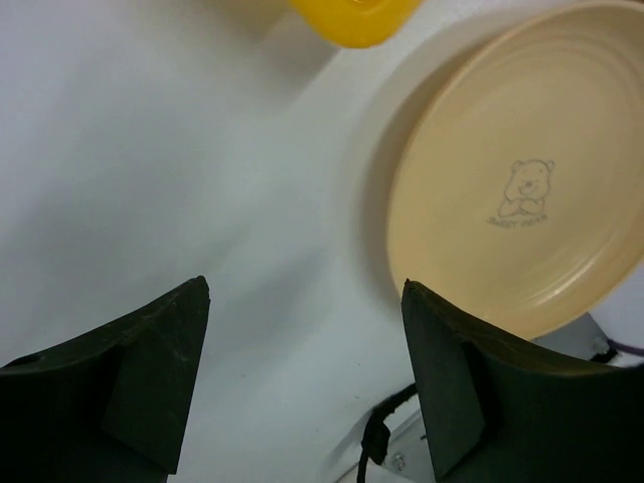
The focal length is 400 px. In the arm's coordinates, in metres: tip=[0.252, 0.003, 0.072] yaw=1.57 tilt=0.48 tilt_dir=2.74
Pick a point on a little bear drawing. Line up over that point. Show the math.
Little bear drawing: pixel (528, 186)
Where the gripper would land: (286, 224)
Offset right in the picture ≈ 0.147 m
Offset up in the picture ≈ 0.010 m
Picture right, in the arm's axes = (cos(yaw), sin(yaw)) = (cos(1.57), sin(1.57)) = (0.001, 1.000)
Picture up, in the arm's axes = (-sin(yaw), cos(yaw)) = (-1.000, 0.001)
Move = offset right × picture right + offset up × picture up = 0.147 × (0.001, 1.000) + 0.010 × (-1.000, 0.001) = (-0.010, 0.147) m
New position = tip + move = (0.252, 0.003) + (-0.010, 0.147) = (0.242, 0.150) m
Distance to move = √((-0.010)² + 0.147²) = 0.147 m
Already lined up (within 0.02 m)? 0.147 ≥ 0.02, so no
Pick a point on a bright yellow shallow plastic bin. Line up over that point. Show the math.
Bright yellow shallow plastic bin: pixel (360, 24)
Where the gripper would land: (286, 224)
Offset right in the picture ≈ 0.020 m
Offset up in the picture ≈ 0.090 m
Picture right, in the arm's axes = (cos(yaw), sin(yaw)) = (cos(1.57), sin(1.57)) = (0.001, 1.000)
Picture up, in the arm's axes = (-sin(yaw), cos(yaw)) = (-1.000, 0.001)
Move = offset right × picture right + offset up × picture up = 0.020 × (0.001, 1.000) + 0.090 × (-1.000, 0.001) = (-0.090, 0.020) m
New position = tip + move = (0.252, 0.003) + (-0.090, 0.020) = (0.162, 0.023) m
Distance to move = √((-0.090)² + 0.020²) = 0.092 m
Already lined up (within 0.02 m)? 0.092 ≥ 0.02, so no
